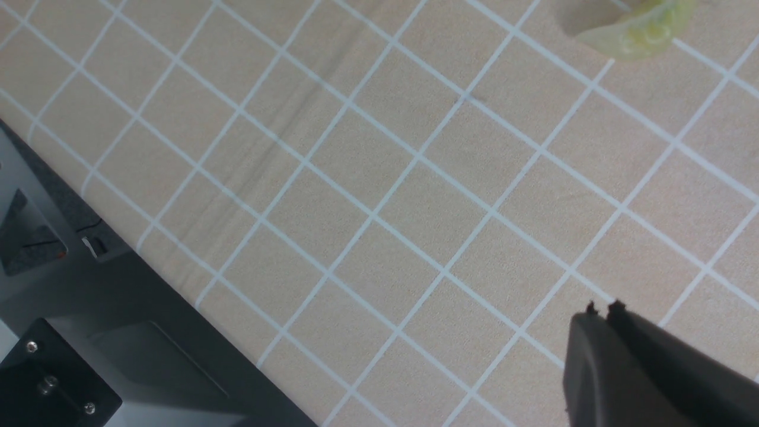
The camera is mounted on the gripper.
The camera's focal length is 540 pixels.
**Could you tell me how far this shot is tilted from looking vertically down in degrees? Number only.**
12

